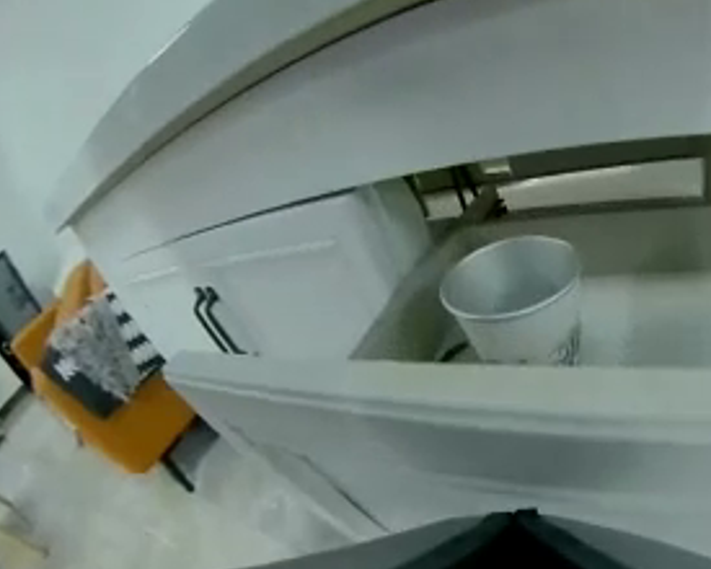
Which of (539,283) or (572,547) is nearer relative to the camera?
(572,547)

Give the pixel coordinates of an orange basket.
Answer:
[102, 358]

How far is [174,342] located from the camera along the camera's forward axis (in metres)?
0.726

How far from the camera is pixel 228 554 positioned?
2.869ft

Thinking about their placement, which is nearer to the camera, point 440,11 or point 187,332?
point 440,11

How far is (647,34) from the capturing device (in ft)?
0.413

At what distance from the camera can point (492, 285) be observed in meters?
0.249

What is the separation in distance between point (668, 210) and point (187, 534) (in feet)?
4.190

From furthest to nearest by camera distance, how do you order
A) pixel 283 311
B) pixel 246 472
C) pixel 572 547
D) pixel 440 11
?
pixel 246 472
pixel 283 311
pixel 440 11
pixel 572 547

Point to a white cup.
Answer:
[518,296]

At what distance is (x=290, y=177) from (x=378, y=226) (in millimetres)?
80

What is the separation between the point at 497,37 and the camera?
0.174 metres

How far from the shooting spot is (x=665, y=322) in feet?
0.736

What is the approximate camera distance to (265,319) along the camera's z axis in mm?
486

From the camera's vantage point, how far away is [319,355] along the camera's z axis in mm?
472

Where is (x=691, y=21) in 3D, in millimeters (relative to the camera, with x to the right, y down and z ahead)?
(132, -124, 109)

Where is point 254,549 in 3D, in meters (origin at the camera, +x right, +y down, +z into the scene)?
(-0.282, 0.608, 0.855)

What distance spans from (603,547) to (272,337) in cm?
46.6

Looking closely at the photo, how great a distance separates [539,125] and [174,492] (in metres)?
1.375
